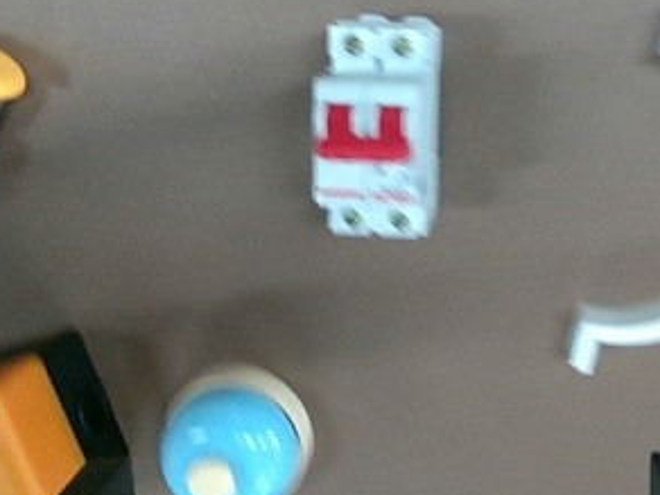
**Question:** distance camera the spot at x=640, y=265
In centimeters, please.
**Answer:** Close to 35.1 centimeters.

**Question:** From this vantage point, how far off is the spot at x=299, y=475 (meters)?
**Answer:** It's 0.403 meters away.

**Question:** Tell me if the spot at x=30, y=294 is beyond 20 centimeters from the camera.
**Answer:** Yes

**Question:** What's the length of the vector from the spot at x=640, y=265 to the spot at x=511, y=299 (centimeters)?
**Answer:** About 5.6 centimeters, straight-line.

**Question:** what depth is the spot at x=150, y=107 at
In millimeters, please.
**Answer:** Around 377 millimeters.

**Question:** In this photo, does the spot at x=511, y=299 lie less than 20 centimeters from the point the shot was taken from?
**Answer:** No

